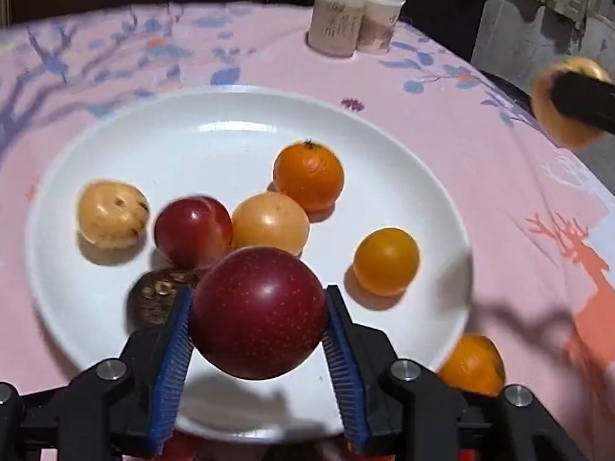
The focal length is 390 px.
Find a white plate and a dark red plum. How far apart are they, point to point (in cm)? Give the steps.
White plate: at (150, 139), depth ≈ 27.1 cm
Dark red plum: at (259, 313), depth ≈ 10.0 cm
Offset in the image plane ≈ 10.7 cm
Depth offset = 27.1 − 10.0 = 17.1 cm
Distance = √(offset in the image plane² + depth offset²) = √(10.7² + 17.1²) = 20.2 cm
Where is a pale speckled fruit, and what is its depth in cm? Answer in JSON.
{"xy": [112, 213], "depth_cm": 19.1}
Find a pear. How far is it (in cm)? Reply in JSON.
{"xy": [547, 101], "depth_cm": 11.6}
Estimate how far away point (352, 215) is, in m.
0.255
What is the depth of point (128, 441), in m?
0.061
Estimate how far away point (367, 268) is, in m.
0.196
